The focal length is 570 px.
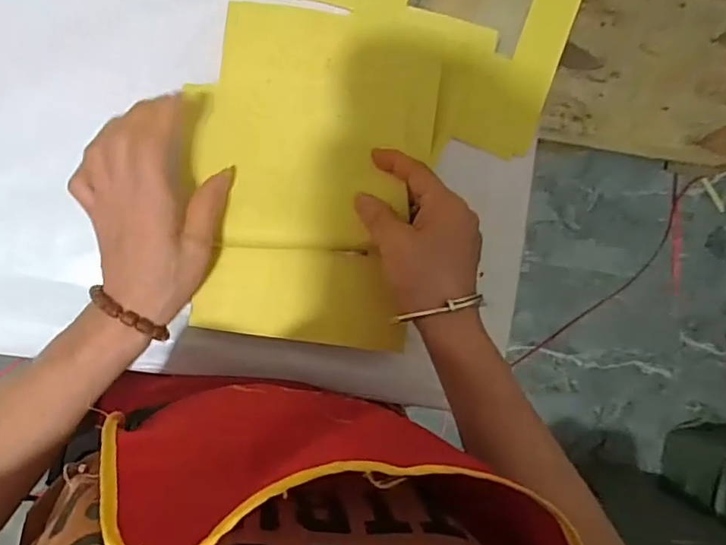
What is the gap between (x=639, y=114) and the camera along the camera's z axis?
55.18 inches

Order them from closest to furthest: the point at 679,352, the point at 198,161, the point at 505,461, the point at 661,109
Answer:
1. the point at 505,461
2. the point at 198,161
3. the point at 661,109
4. the point at 679,352

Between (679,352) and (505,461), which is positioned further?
(679,352)

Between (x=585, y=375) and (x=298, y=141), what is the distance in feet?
4.250

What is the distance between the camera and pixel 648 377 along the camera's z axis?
1.554 metres

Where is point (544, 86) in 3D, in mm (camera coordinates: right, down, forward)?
(133, -143, 468)

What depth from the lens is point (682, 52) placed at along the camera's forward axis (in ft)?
4.635

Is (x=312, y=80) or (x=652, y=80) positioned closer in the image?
(x=312, y=80)

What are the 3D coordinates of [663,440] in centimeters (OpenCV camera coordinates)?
(72.3, 41.6, 158.3)

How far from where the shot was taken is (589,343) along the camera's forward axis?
1.508 m

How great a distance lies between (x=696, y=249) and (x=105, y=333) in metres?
1.584

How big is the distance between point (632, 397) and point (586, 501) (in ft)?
4.355

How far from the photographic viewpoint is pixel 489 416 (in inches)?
13.46

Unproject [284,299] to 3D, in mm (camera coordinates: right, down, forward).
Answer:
(-59, 19, 405)

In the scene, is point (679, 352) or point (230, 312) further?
point (679, 352)

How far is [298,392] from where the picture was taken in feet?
1.148

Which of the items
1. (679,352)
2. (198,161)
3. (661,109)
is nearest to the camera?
(198,161)

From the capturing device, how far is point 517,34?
47.0 cm

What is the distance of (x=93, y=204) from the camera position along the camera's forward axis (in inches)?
13.00

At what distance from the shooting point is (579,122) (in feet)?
4.486

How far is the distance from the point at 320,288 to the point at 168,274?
0.122 m

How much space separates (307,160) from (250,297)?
105 mm

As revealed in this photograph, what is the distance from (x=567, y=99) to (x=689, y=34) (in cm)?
32.0
